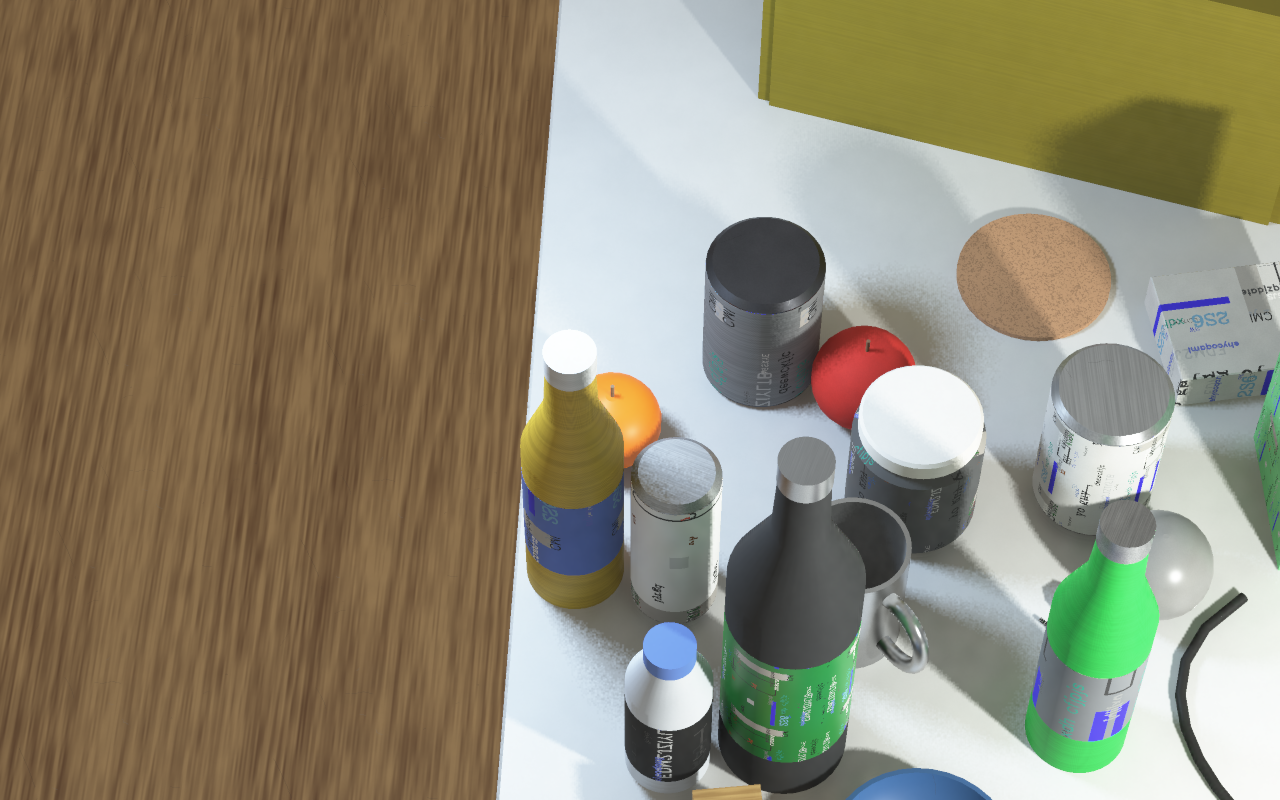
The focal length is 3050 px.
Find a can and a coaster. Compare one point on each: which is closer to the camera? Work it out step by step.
Can: pixel (675, 529), depth: about 176.0 cm
Coaster: pixel (1033, 277), depth: about 199.8 cm
Compare the depths: 176.0 < 199.8
Answer: can
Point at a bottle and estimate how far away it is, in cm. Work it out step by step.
Position in the image: (1096, 647)
Edges: (1047, 623), (1150, 648)
Span in pixels = sqrt((1150 - 1047)^2 + (648 - 623)^2) = 106 px
True span: about 5.8 cm
Distance from the camera = focal length * true span / span in pixels = 3050 * 5.8 / 106 = 166.9 cm
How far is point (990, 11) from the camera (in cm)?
194.1
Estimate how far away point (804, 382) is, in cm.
193.8
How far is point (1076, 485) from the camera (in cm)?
184.7
